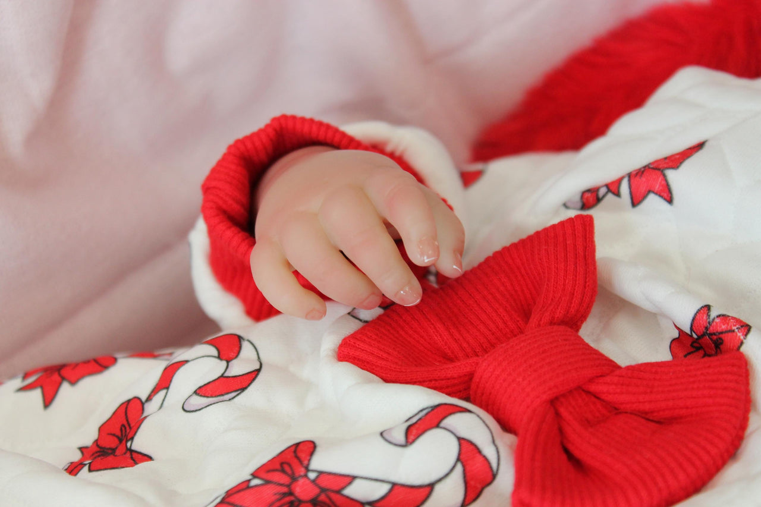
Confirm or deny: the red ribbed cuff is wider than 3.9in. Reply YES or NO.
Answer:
NO
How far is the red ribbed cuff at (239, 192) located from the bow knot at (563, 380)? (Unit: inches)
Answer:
They're about 4.3in apart.
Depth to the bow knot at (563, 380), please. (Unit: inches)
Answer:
It's 7.2in away.
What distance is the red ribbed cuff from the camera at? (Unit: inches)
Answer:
It's about 9.8in away.
